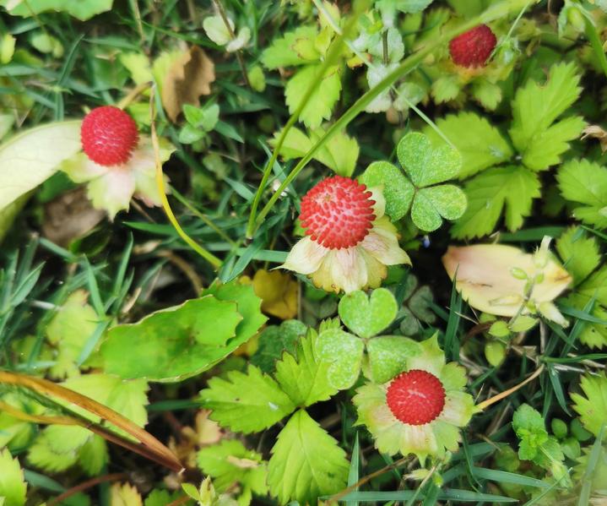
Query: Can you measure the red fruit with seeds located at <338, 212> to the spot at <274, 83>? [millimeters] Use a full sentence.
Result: The real-world distance between the red fruit with seeds located at <338, 212> and the spot at <274, 83> is approximately 44 mm.
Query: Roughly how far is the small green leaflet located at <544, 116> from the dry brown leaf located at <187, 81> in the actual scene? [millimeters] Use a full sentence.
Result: Going straight from the small green leaflet located at <544, 116> to the dry brown leaf located at <187, 81> covers 63 mm.
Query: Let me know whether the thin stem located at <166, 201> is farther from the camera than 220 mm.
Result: No
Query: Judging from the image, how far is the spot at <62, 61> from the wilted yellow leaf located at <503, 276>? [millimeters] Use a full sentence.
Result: The direct distance between the spot at <62, 61> and the wilted yellow leaf located at <503, 276> works out to 90 mm.
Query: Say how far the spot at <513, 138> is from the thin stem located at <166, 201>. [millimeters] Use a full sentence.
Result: The spot at <513, 138> and the thin stem located at <166, 201> are 60 mm apart.
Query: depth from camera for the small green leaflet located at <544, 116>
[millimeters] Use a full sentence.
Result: The small green leaflet located at <544, 116> has a depth from the camera of 145 mm.
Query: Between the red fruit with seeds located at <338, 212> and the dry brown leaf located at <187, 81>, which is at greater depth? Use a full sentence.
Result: Between the red fruit with seeds located at <338, 212> and the dry brown leaf located at <187, 81>, the greater distance from the camera belongs to the dry brown leaf.
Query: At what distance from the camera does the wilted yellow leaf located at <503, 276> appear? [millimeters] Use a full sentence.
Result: Seen from the camera, the wilted yellow leaf located at <503, 276> lies at a depth of 145 mm.
